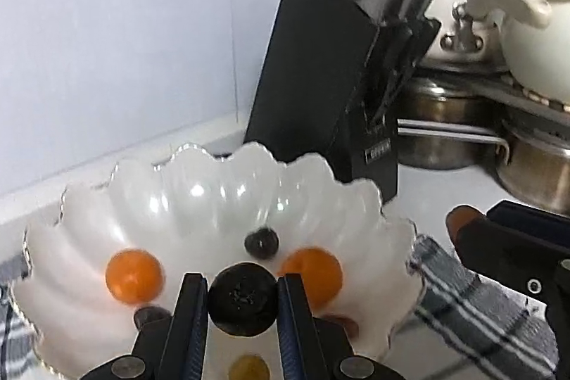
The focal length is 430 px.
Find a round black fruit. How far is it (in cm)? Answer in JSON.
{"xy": [243, 308], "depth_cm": 11.9}
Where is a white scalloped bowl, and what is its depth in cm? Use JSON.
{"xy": [176, 205], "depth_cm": 39.7}
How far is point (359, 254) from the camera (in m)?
0.326
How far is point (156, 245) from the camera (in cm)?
37.6
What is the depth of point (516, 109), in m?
0.412
